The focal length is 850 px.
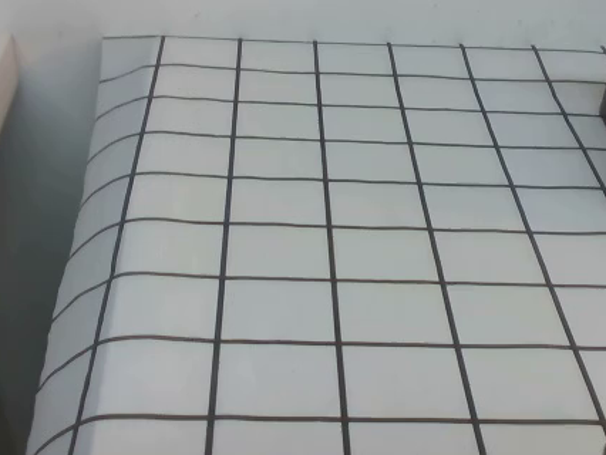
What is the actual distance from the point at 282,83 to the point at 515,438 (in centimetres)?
33.2

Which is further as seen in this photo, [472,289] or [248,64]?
[248,64]

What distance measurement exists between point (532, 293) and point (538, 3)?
29.2 centimetres

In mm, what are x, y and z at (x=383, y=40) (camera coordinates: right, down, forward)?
(63, -145, 670)

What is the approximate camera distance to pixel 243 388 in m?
0.391

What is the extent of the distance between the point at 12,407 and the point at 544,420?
56.3 cm

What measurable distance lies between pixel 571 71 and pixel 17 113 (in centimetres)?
42.9

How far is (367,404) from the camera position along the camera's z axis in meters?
0.386

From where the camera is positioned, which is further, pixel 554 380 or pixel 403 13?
pixel 403 13

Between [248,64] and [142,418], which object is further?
[248,64]

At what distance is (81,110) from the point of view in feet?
2.264

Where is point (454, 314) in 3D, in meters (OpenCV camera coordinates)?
(0.079, 0.045, 0.437)

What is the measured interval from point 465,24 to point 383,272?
28.5cm

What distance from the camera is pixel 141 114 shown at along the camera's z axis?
0.580 metres

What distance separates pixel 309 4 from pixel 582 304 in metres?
0.320

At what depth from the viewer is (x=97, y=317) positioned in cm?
43.4

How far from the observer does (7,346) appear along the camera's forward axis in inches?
32.10

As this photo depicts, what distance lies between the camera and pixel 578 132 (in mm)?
586

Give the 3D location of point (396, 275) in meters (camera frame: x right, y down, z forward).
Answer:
(0.050, 0.026, 0.457)

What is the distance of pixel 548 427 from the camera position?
38.2 cm

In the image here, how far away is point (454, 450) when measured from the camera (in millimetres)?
369
